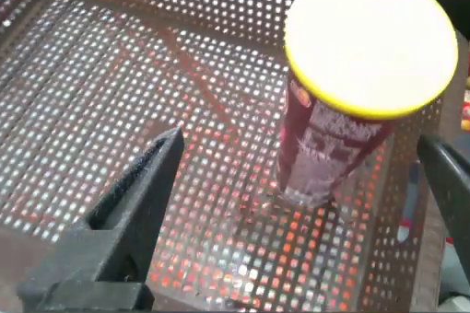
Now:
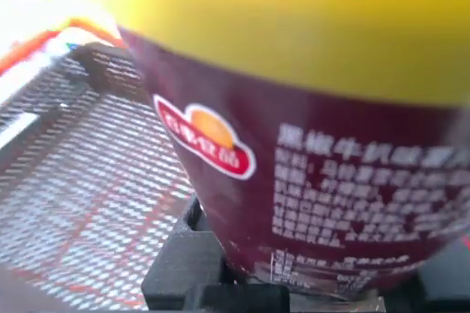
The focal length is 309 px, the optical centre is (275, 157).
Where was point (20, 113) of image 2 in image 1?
out of view
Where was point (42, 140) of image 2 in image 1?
out of view
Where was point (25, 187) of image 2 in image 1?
out of view
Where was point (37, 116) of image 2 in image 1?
out of view
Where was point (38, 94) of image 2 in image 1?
out of view
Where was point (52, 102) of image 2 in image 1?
out of view
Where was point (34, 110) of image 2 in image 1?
out of view
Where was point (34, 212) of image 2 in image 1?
out of view
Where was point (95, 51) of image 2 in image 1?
out of view
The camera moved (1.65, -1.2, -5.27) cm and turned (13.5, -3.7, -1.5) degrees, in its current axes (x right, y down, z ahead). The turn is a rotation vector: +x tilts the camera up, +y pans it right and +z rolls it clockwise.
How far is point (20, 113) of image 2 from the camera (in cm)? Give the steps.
In image 1: out of view, so can't triangulate
Depth by eye ≈ 40.7 cm
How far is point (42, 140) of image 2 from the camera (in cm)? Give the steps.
In image 1: out of view, so can't triangulate
Depth by eye ≈ 43.3 cm
